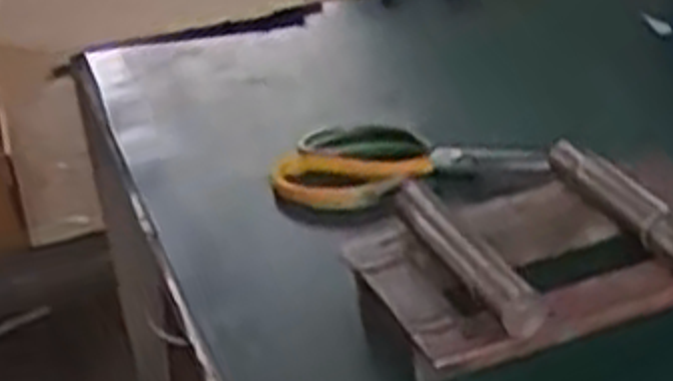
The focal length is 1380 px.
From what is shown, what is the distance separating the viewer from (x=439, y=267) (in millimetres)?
716

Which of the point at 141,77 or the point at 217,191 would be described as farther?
the point at 141,77

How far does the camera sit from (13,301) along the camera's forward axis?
2.244 m

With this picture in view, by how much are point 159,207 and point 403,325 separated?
29.7 centimetres

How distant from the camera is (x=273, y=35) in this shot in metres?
1.100

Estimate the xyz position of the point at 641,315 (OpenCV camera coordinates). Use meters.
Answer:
(0.152, 0.062, 0.680)

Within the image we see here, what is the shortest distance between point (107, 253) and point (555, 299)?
1521mm

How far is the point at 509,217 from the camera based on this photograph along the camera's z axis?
74.8 centimetres

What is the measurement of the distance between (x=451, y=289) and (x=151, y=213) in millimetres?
267

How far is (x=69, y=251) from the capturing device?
2125mm

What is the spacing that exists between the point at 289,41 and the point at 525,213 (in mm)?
411

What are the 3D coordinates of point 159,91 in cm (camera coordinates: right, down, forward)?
(-13.6, -7.6, 106.9)

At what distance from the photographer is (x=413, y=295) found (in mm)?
693

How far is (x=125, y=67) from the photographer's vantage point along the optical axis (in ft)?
3.617

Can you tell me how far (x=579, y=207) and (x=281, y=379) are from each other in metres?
0.189

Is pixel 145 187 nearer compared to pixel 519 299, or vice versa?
pixel 519 299

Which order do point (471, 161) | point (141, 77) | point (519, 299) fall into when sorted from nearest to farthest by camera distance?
point (519, 299) → point (471, 161) → point (141, 77)

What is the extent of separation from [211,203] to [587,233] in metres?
0.264

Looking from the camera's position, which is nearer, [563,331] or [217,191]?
[563,331]

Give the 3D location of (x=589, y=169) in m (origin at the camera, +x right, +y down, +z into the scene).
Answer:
(0.139, -0.012, 0.753)

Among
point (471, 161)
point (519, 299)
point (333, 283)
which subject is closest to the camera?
point (519, 299)

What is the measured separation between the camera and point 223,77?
1073 mm

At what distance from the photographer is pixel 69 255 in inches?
83.93
